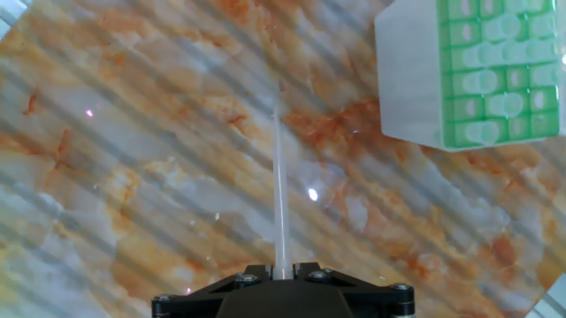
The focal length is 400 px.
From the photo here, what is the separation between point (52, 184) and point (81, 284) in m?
0.102

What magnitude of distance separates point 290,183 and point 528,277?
11.99 inches

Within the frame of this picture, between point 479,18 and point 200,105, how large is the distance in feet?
0.806

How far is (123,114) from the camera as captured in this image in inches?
14.78

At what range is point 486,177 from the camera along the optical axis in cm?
44.0

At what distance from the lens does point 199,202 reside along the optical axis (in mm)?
397

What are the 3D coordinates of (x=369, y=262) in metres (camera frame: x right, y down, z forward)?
(0.089, 0.106, 0.433)

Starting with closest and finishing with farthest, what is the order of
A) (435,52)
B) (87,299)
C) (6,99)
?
(435,52)
(6,99)
(87,299)

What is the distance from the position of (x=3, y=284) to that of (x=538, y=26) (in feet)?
1.646

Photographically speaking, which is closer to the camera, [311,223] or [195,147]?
[195,147]

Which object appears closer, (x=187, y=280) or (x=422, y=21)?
(x=422, y=21)

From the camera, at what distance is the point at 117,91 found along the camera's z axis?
37.2cm

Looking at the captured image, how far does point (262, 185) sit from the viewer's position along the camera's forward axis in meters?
0.404

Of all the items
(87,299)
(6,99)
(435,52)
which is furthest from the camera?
(87,299)

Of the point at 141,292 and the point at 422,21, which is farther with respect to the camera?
the point at 141,292

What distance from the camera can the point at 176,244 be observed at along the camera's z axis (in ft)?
1.310

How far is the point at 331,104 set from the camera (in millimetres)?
404

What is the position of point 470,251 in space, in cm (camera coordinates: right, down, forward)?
(20.5, 9.7, 44.9)

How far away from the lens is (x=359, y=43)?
400 mm

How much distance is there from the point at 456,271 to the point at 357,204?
14.2 cm

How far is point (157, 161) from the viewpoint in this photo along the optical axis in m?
0.386

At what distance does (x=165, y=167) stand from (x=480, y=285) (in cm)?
37.1

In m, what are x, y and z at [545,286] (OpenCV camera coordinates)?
(0.305, 0.144, 0.471)
